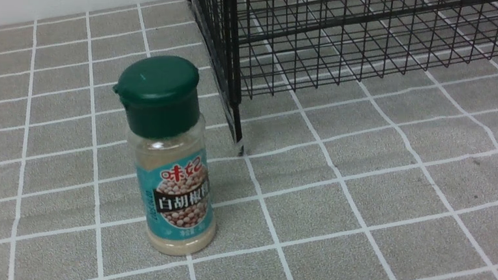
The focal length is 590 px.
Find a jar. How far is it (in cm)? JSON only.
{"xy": [159, 81], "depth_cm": 25.6}
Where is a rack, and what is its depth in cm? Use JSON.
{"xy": [284, 46], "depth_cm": 46.7}
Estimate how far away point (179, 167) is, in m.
0.276
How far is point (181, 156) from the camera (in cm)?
27.3
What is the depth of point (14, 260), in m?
0.326
